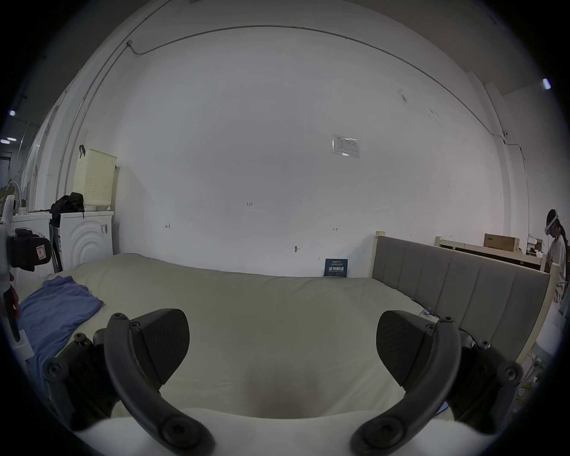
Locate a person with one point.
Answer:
(556, 246)

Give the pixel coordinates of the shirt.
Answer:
(52, 312)

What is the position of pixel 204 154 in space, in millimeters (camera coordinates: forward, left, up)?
(1061, 586, 535)

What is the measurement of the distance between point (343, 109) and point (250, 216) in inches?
44.99

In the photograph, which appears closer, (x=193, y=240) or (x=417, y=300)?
(x=417, y=300)

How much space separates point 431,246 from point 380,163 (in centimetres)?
82.9

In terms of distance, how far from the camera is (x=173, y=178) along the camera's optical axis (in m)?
1.057

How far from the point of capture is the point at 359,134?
112.9 cm

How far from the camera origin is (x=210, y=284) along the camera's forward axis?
0.818 metres

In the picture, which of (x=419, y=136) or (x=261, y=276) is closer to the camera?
(x=261, y=276)

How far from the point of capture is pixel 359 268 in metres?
1.185

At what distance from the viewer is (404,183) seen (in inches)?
46.23

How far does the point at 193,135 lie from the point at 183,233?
2.439ft

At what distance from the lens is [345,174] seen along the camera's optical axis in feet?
3.746

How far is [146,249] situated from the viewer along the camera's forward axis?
1.075 metres

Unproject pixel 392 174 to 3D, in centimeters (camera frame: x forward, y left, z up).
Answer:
(116.5, -88.4, 44.1)

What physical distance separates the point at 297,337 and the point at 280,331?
0.205 feet

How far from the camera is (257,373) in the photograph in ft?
1.025

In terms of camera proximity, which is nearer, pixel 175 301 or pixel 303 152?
pixel 175 301
